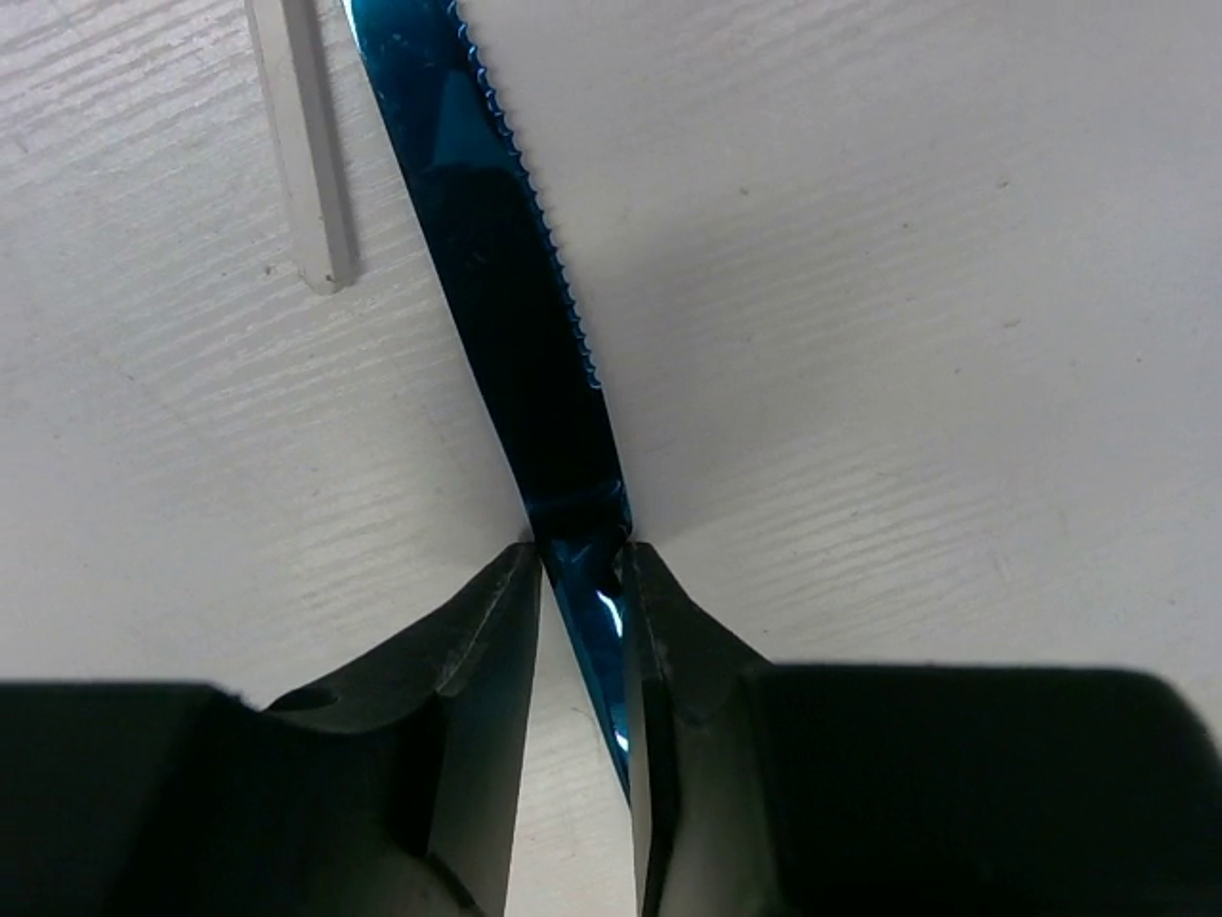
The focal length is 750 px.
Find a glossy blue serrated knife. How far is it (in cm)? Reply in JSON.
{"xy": [461, 161], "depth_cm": 10.8}
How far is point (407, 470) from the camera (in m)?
0.134
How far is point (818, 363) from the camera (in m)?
0.131
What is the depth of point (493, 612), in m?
0.107
